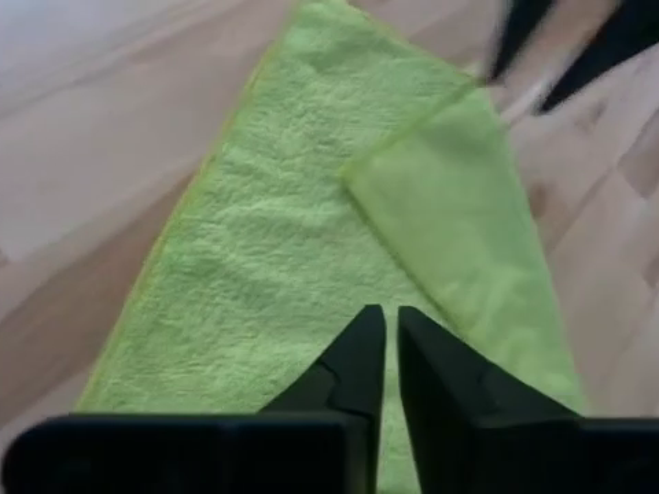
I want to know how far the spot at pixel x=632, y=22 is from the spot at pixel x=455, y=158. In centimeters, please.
12.0
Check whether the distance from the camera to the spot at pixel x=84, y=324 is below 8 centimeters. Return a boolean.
False
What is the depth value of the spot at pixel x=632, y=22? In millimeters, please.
213
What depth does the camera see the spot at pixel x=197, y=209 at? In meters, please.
0.237
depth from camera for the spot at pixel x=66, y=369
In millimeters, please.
199
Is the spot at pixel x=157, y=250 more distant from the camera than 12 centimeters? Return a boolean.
True
